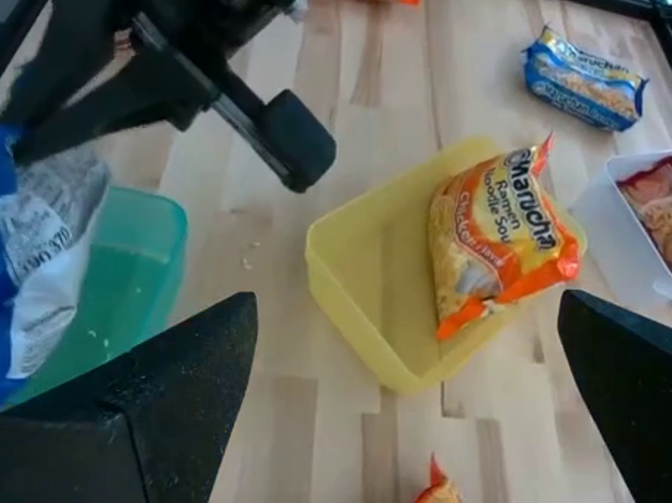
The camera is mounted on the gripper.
finger alignment to the blue packet near column 22, row 208 = 141 millimetres left; 4 millimetres up
the yellow tray near column 366, row 240 left/right from fingers = 17 millimetres left
axial distance tip to the blue packet near column 22, row 208 = 72 millimetres
